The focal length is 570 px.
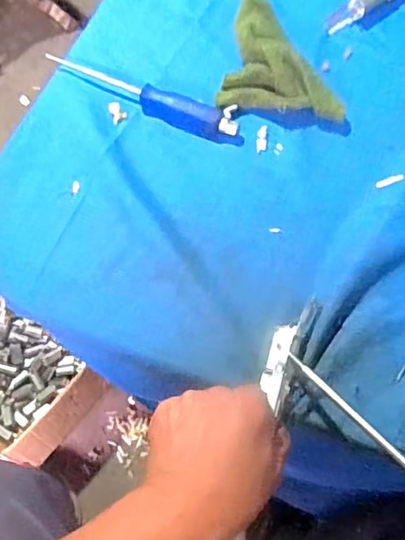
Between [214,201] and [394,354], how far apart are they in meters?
0.185

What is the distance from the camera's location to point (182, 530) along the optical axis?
289 mm

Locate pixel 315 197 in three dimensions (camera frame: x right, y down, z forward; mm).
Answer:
(92, -58, 477)

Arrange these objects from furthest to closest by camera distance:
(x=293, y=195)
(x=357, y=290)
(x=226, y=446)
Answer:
(x=293, y=195), (x=357, y=290), (x=226, y=446)

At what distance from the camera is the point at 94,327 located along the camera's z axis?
426 millimetres

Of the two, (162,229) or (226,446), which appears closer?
(226,446)

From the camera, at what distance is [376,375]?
1.326ft

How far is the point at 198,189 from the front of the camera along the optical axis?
0.478m

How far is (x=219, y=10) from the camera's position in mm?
575

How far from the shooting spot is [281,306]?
1.405 feet

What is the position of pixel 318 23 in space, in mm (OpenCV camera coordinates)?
(109, -231, 568)

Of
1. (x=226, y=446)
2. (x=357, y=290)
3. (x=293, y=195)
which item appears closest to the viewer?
(x=226, y=446)

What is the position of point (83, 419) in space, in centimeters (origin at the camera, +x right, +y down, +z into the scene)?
(-21.5, 27.1, 99.2)

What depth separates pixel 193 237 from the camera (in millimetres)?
453

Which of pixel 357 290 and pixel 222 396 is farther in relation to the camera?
pixel 357 290

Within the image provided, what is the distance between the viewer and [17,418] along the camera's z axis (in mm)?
991

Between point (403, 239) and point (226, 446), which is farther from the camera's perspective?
point (403, 239)

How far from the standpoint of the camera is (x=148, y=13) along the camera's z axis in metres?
0.573

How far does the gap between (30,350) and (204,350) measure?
2.288ft

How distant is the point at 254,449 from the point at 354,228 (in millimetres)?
210

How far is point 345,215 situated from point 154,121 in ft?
0.606

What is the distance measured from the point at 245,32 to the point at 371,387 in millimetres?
329

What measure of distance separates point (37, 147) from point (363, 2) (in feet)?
1.095
